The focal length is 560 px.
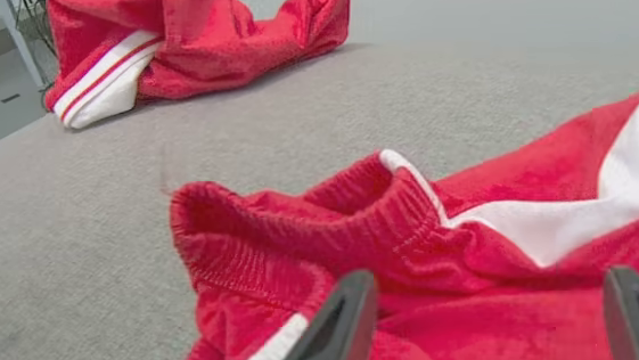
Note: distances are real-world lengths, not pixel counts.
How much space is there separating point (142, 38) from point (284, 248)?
1.022ft

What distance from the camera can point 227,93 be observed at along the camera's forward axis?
0.432 metres

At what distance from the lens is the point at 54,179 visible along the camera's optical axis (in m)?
0.392

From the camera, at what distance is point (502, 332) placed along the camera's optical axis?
13.5cm

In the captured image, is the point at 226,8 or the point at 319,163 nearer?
the point at 319,163

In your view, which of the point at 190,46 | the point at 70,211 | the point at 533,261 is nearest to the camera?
the point at 533,261

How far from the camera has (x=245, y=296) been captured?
0.578 feet

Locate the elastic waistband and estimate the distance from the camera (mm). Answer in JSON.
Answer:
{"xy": [291, 235], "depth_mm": 166}

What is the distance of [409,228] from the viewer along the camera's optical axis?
0.498ft

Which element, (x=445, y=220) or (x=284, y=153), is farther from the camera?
(x=284, y=153)

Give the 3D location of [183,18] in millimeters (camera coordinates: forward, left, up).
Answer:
(406, 85, 105)

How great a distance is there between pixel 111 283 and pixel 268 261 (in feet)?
0.400

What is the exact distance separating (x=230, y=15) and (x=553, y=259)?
343 millimetres

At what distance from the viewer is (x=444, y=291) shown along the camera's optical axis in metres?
0.153

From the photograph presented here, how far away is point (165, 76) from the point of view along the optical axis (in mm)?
438

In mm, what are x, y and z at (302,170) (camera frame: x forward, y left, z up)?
(297, 8, 5)

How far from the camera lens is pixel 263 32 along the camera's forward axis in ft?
1.454

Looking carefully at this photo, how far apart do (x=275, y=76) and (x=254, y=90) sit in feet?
0.074
